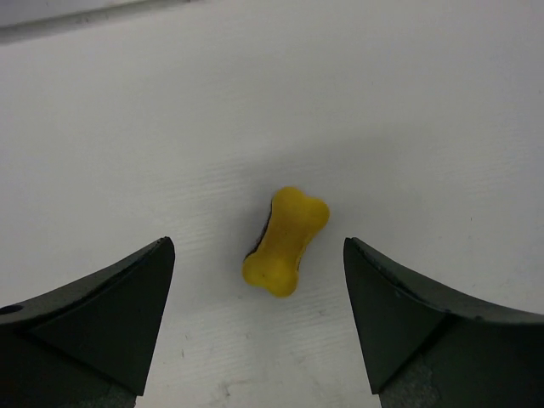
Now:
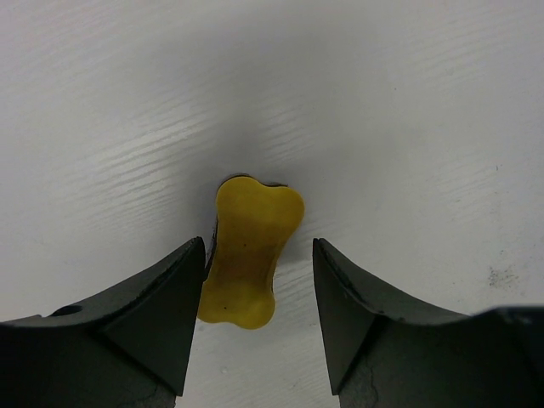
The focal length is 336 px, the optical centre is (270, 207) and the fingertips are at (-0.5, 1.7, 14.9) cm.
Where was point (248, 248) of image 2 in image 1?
[287, 235]
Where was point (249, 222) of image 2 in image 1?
[292, 217]
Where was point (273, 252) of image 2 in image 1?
[303, 242]
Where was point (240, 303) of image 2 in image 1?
[274, 275]
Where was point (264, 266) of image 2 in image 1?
[296, 251]
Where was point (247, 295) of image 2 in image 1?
[280, 270]
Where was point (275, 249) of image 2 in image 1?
[305, 240]
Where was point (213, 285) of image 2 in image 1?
[259, 257]
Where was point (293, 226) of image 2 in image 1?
[320, 226]
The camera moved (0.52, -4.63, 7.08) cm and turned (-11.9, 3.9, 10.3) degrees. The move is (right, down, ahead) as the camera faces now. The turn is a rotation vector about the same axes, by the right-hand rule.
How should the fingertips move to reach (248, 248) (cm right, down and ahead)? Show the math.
In image 1: (287, 235)
Lens distortion: small
Without the rotation = (287, 235) rotated by (11.9, -3.9, -10.3) degrees = (263, 164)
Parallax in y = 164 - 248 = -84 px
Pixels from centre = 164 - 207 = -43 px
Depth = (focal length · move down - pixels from centre · move ahead) / parallax = (336 · (-4.63) - (-43) · 7.08) / (-84) = (-1555.68 - (-304.44)) / (-84) = -1251.24 / (-84) = 14.9 cm
Right of the camera = (x - centre x) · depth / focal length = (248 - 270) · 14.9 / 336 = -1.0 cm
Down from the camera = (y - centre y) · depth / focal length = (248 - 207) · 14.9 / 336 = 1.8 cm
From the fingertips = (right, down, depth) - fingertips = (-1.0, 1.8, 14.9) - (-0.5, 1.7, 14.9) = (-0.5, 0.1, 0.0) cm
Would the fingertips close on that exact spot? yes
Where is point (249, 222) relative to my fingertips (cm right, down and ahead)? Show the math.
In image 1: (292, 217)
Lens distortion: small
Without the rotation = (292, 217) rotated by (11.9, -3.9, -10.3) degrees = (264, 145)
Parallax in y = 145 - 222 = -77 px
Pixels from centre = 145 - 207 = -62 px
Depth = (focal length · move down - pixels from centre · move ahead) / parallax = (336 · (-4.63) - (-62) · 7.08) / (-77) = (-1555.68 - (-438.96)) / (-77) = -1116.72 / (-77) = 14.5 cm
Right of the camera = (x - centre x) · depth / focal length = (249 - 270) · 14.5 / 336 = -0.9 cm
Down from the camera = (y - centre y) · depth / focal length = (222 - 207) · 14.5 / 336 = 0.6 cm
From the fingertips = (right, down, depth) - fingertips = (-0.9, 0.6, 14.5) - (-0.5, 1.7, 14.9) = (-0.4, -1.1, -0.4) cm
Would the fingertips close on that exact spot? maybe
